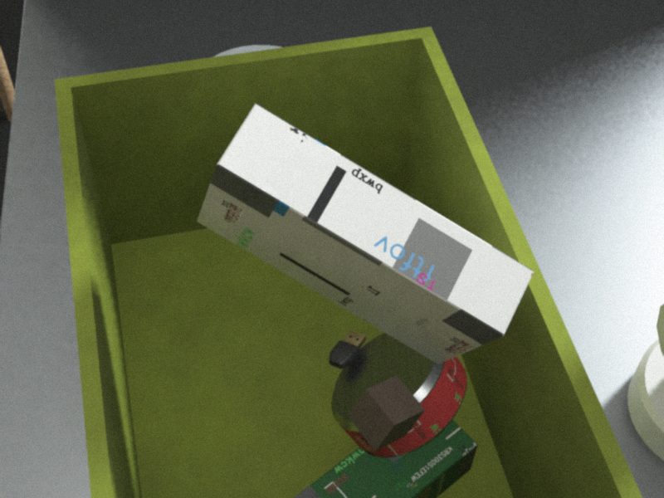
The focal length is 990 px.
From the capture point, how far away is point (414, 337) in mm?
576

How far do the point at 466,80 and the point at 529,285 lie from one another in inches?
15.49

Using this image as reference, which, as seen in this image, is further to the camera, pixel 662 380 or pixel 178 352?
pixel 178 352

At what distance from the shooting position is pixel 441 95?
0.659 m

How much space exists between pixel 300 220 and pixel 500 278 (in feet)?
0.353

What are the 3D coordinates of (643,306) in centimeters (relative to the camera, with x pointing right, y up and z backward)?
(23.9, -4.4, -75.5)

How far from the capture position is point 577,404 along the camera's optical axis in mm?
514

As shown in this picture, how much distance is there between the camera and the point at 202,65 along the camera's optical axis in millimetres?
663

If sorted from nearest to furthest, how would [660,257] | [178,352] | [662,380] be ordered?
[662,380]
[178,352]
[660,257]

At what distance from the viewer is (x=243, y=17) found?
957 millimetres

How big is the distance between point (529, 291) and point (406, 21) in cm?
47.1

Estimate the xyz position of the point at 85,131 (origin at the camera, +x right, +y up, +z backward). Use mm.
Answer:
(-170, 81, -681)

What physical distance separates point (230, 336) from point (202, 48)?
0.326 m

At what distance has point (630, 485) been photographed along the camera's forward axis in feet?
1.581

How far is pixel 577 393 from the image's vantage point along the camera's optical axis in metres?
0.513

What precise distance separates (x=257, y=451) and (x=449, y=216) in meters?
0.210

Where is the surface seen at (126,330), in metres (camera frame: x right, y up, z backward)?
(-0.152, -0.061, -0.730)

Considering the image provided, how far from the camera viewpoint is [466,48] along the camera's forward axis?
93.5 cm

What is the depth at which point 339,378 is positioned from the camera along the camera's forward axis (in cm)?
64.5

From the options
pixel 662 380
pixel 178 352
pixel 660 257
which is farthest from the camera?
pixel 660 257

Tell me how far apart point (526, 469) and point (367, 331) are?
16.9 centimetres

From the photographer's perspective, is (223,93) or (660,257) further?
(660,257)

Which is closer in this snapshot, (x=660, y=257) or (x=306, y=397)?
(x=306, y=397)
